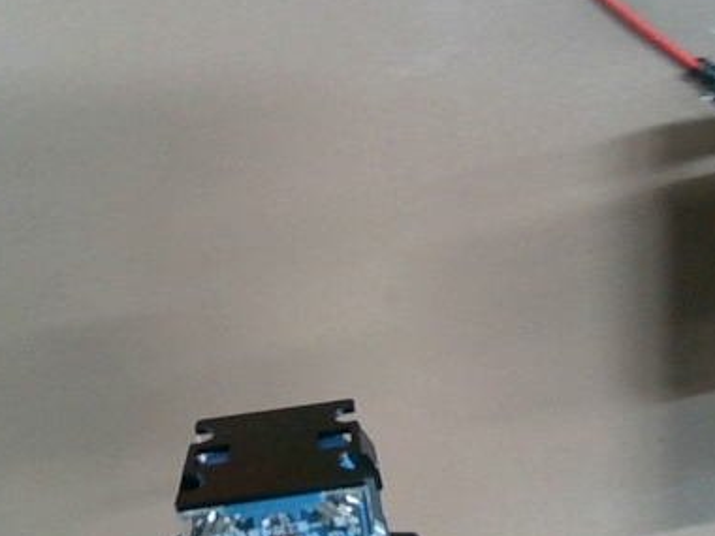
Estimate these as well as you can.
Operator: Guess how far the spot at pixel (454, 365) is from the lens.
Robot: approx. 29.1 cm
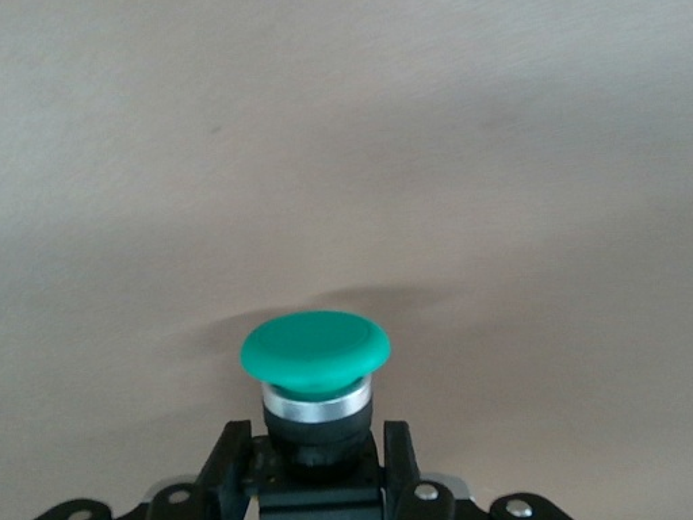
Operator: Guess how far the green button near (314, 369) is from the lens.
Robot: approx. 12.5 cm
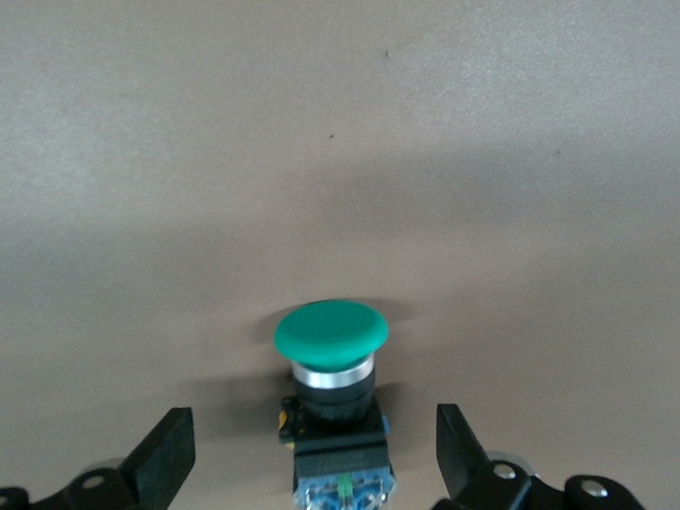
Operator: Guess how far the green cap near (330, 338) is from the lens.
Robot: approx. 13.5 cm
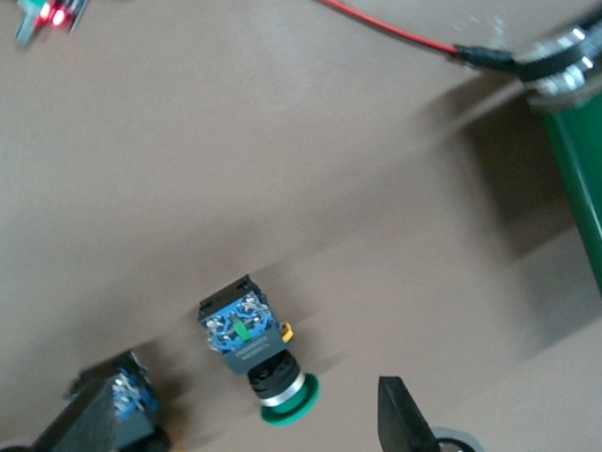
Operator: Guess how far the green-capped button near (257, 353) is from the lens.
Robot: approx. 23.7 cm
